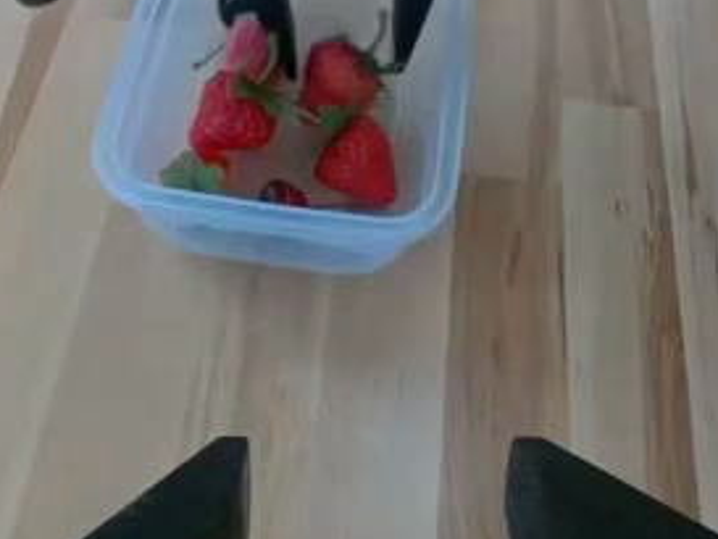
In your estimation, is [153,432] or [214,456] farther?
[153,432]

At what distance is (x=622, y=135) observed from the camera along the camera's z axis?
36.7 cm

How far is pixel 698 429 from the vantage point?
29.8cm

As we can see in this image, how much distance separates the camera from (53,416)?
27.6cm

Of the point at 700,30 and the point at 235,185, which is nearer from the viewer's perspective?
the point at 235,185

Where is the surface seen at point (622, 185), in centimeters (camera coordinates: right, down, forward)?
(10.5, -3.3, 35.2)

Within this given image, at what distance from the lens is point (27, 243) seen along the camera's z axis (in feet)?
1.02

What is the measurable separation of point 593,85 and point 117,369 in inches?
9.27

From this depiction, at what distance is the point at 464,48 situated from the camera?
33.6cm

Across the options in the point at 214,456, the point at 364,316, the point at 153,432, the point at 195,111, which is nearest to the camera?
the point at 214,456

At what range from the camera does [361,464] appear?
0.913 ft

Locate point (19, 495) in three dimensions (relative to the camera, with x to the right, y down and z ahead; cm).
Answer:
(-10.8, 7.2, 26.1)

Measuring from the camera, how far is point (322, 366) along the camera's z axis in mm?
296

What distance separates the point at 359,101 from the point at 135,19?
0.10 metres

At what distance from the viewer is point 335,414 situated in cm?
28.7

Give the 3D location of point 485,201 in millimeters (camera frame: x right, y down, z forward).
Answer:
(49, -26, 341)

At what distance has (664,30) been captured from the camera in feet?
1.33

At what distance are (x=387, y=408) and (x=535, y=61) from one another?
0.594 ft

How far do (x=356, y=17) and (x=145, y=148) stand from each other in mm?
116

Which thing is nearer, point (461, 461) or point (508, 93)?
point (461, 461)

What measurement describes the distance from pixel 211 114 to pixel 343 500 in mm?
145

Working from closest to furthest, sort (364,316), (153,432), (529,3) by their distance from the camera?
(153,432) → (364,316) → (529,3)

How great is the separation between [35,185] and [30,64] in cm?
6.4
